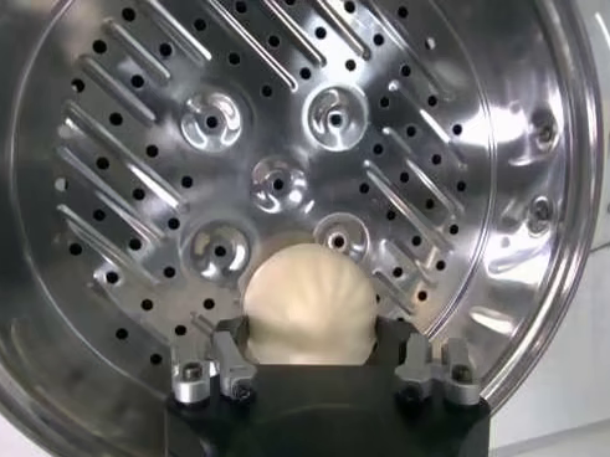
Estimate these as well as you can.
more remote of the surface at x=415, y=354 and the surface at x=406, y=21 - The surface at x=406, y=21
nearest to cam (the surface at x=379, y=183|the surface at x=44, y=287) - The surface at x=44, y=287
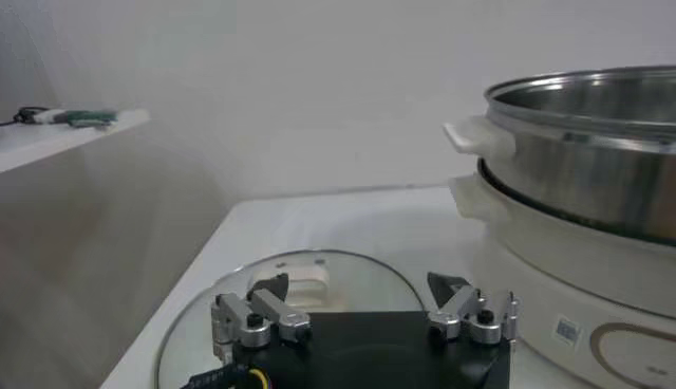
more remote of the surface at x=68, y=345 and the surface at x=585, y=214 - The surface at x=68, y=345
nearest to cam (the surface at x=96, y=337|the surface at x=57, y=61) - The surface at x=57, y=61
